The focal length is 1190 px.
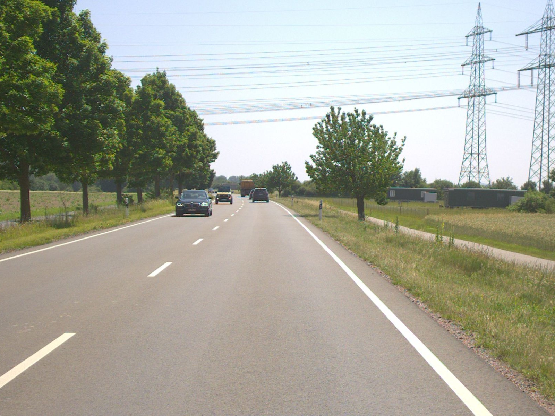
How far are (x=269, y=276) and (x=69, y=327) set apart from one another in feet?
26.3

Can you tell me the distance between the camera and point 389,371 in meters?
10.0

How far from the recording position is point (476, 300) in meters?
16.7

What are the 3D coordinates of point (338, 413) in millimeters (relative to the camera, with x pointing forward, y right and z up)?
(8163, 417, -1404)

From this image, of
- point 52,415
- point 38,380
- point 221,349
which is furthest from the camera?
point 221,349

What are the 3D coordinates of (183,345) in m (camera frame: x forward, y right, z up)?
(11.55, -0.91, -1.32)

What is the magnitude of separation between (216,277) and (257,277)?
70cm

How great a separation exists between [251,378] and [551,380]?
96.0 inches

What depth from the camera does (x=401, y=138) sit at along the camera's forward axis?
232 ft

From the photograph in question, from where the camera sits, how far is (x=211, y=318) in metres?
14.2

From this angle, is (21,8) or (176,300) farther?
(21,8)

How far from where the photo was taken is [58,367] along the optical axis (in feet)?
33.2

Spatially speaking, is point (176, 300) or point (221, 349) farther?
point (176, 300)

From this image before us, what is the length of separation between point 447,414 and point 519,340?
366 centimetres

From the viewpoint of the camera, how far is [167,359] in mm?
10611

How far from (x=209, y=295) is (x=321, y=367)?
690 cm

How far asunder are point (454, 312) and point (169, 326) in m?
3.83

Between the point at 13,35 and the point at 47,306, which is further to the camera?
the point at 13,35

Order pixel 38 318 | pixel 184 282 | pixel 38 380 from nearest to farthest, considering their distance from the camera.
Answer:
pixel 38 380, pixel 38 318, pixel 184 282

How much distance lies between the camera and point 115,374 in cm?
976

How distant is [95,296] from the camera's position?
16.9 metres

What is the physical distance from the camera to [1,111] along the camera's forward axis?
104 feet

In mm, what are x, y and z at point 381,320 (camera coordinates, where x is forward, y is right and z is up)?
(13871, 1217, -1311)
